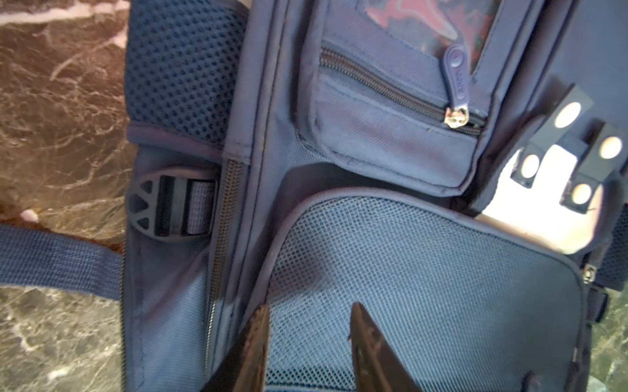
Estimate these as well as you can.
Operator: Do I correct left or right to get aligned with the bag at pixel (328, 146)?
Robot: Right
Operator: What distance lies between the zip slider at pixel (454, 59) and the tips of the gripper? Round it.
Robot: 6 inches
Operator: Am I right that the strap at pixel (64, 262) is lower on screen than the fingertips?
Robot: No
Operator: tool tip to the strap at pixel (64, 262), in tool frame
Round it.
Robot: Left: 5 inches / up: 0 inches / forward: 1 inch
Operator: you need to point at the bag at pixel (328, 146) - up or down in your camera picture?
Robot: Up
